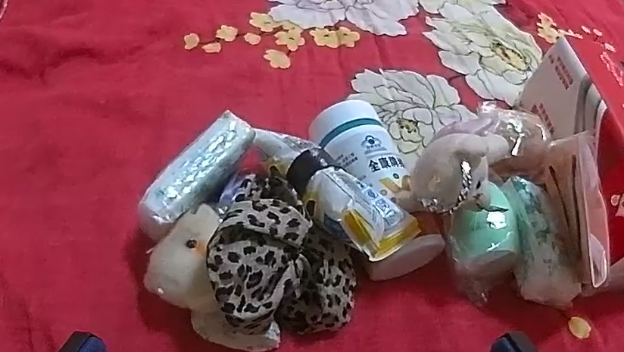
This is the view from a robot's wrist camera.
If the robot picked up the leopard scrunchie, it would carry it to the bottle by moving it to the right in the frame.
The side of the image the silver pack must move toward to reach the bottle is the right.
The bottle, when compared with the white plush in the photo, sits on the right.
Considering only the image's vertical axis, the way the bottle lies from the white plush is up.
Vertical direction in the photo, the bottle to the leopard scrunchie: down.
